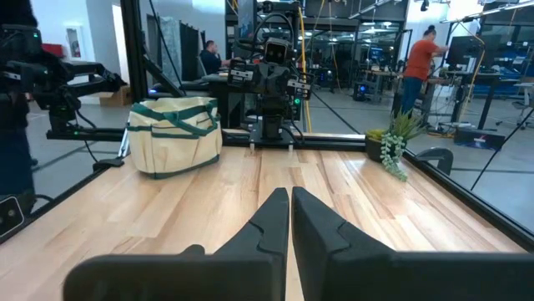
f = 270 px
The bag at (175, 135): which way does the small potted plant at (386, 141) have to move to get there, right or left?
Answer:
left
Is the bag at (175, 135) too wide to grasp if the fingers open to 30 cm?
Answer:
no
